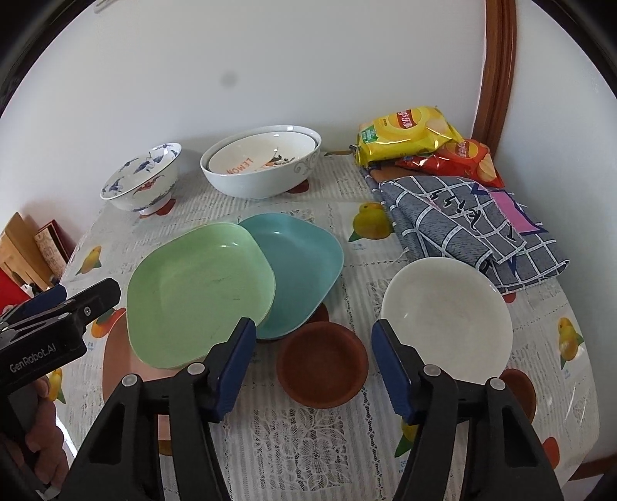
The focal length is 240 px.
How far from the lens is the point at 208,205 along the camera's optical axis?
35.7 cm

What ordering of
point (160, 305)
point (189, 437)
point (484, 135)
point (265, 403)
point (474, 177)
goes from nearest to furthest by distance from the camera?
point (189, 437) → point (265, 403) → point (160, 305) → point (474, 177) → point (484, 135)

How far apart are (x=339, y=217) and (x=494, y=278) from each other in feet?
0.705

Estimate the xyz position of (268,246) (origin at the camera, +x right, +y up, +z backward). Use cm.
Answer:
(-5.4, 2.0, -28.2)

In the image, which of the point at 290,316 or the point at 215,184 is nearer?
the point at 290,316

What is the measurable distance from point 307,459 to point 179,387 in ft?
0.496

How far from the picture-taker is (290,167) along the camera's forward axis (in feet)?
0.960

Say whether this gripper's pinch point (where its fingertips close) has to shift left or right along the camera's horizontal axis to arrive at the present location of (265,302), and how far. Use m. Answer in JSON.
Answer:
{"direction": "left", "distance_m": 0.038}

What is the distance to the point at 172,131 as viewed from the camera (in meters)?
0.380

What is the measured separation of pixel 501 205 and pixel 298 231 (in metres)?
0.307

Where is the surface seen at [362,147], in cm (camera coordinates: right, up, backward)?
(8.2, 19.2, -35.8)

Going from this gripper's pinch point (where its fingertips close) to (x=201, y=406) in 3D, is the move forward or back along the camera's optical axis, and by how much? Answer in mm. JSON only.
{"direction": "back", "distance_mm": 72}

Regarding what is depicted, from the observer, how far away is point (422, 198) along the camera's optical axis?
274 millimetres

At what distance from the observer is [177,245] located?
0.743ft

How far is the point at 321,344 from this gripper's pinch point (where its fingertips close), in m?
0.070

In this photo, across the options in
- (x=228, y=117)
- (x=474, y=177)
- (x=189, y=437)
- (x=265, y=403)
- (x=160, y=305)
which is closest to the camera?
(x=189, y=437)

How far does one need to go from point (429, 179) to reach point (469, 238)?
0.143m

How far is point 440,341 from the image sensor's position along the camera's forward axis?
0.642 feet

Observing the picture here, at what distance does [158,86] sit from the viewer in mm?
297

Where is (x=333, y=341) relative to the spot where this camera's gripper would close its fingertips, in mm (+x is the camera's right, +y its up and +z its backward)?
(16, -29, -61)

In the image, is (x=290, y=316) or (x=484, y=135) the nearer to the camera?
(x=290, y=316)

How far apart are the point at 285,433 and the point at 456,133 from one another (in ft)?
1.490

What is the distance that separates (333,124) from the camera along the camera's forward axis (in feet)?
1.424

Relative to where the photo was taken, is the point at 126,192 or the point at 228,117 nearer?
the point at 126,192

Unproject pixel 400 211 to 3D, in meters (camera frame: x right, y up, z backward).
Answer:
(0.108, 0.064, -0.277)

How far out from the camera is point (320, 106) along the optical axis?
40.2 cm

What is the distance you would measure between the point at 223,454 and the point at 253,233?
0.810 ft
